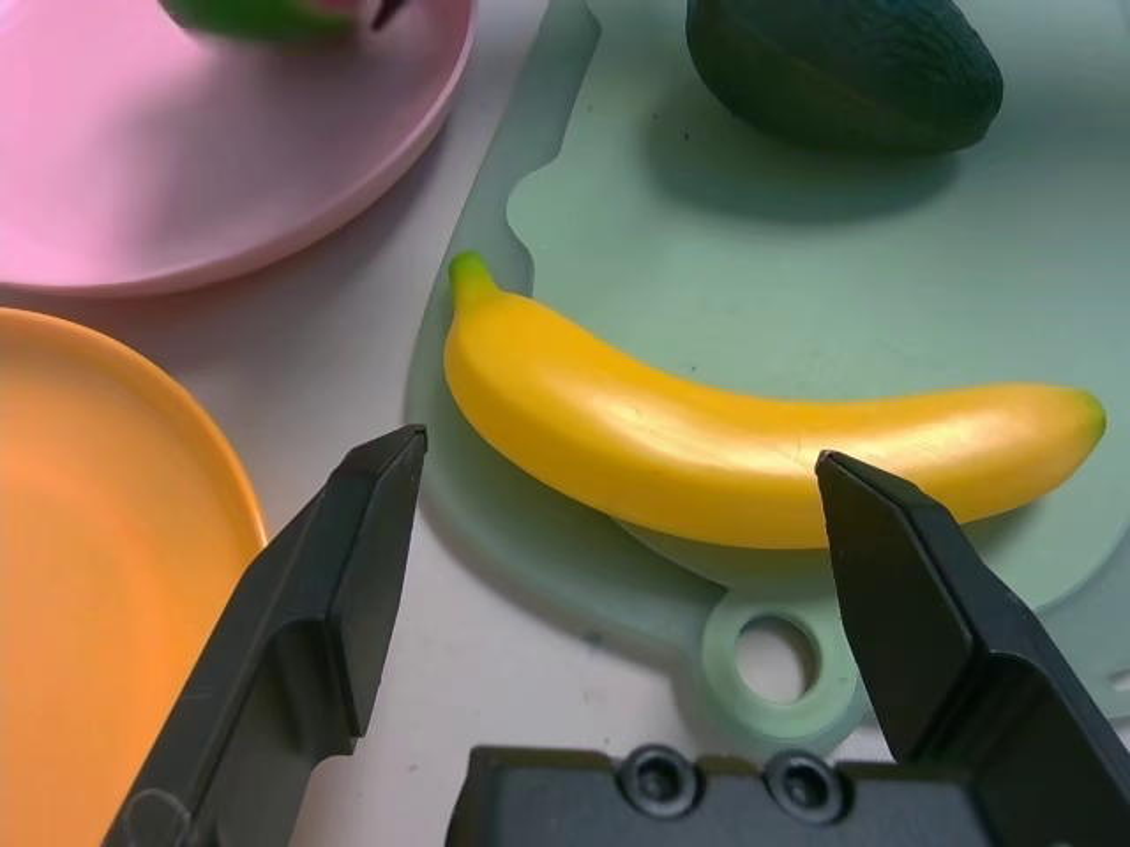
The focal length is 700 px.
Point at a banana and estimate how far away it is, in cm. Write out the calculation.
Pixel: (742, 440)
Opposite edges: (445, 366), (1038, 498)
Size in the image = sqrt((1038 - 445)**2 + (498 - 366)**2) = 608 px
Physical size ~ 13.4 cm
Depth = focal length * physical size / size in the image = 700 * 13.4 / 608 = 15.4 cm
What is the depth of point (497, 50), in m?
0.238
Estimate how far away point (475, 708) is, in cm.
16.0
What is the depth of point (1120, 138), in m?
0.208
